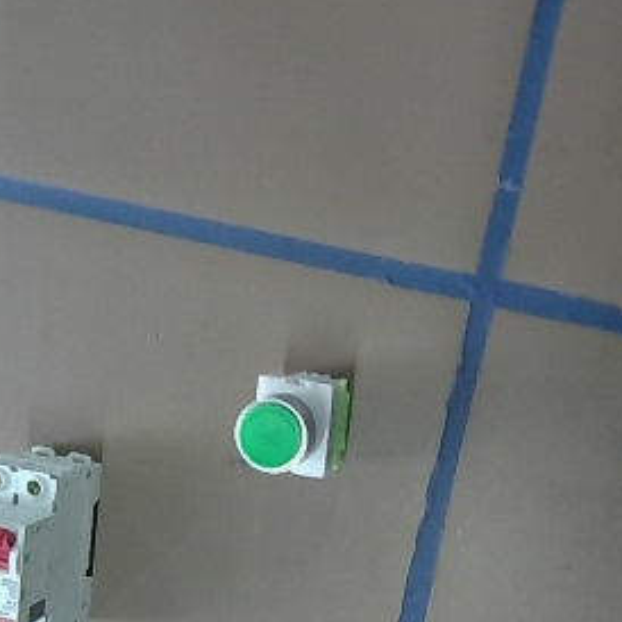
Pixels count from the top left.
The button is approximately 27 mm in width.
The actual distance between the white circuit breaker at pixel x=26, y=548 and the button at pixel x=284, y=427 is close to 117 mm.
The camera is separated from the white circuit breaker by 411 mm.
